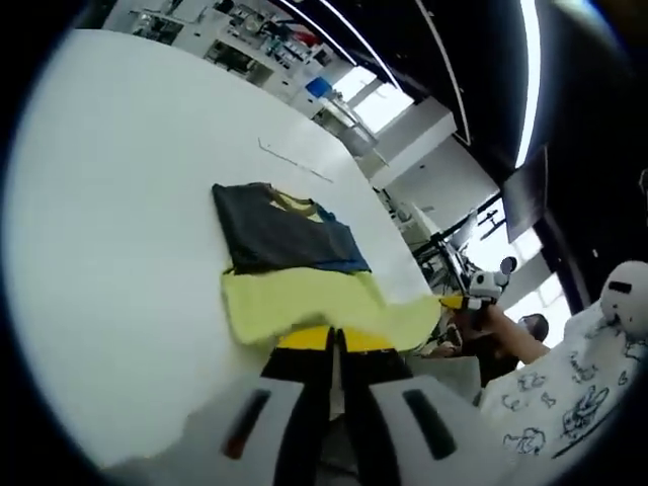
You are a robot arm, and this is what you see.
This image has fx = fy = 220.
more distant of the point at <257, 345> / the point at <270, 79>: point at <270, 79>
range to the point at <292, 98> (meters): 2.04
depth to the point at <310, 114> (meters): 2.32
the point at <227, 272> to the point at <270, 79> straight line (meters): 2.36
